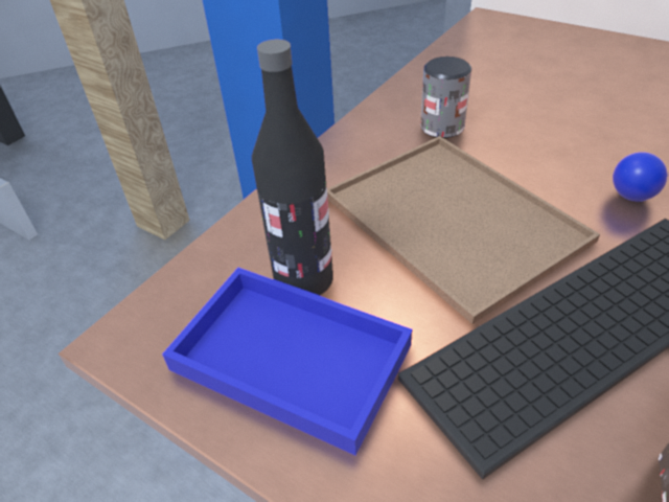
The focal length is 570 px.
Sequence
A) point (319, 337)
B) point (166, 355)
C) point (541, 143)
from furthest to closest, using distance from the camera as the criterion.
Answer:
point (541, 143)
point (319, 337)
point (166, 355)

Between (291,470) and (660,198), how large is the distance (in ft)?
2.054

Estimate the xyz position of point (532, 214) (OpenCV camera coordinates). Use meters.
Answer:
(0.272, -0.049, 0.778)

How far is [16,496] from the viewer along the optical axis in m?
1.508

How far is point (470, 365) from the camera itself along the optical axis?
0.590m

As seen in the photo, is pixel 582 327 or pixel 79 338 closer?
pixel 582 327

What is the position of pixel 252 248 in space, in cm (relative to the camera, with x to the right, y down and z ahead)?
(-11.0, -0.4, 76.3)

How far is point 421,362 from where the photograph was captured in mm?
600

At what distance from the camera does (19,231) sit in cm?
227.1

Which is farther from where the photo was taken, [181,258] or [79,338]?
[181,258]

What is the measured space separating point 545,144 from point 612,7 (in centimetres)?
48.5

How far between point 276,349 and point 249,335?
40mm

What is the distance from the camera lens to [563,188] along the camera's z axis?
2.692 ft

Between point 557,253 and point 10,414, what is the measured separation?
1.652 meters

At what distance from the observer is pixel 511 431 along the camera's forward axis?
53.5cm

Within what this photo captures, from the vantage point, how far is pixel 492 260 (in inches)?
28.27

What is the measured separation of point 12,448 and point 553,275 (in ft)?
5.203

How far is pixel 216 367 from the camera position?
2.040ft

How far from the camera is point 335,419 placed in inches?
22.38

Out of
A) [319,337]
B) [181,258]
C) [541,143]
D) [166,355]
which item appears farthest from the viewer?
[541,143]

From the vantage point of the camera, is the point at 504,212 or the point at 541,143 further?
the point at 541,143

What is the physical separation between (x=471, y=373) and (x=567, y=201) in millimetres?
346

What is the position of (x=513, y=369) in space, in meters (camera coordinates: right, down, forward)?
(0.185, 0.123, 0.587)
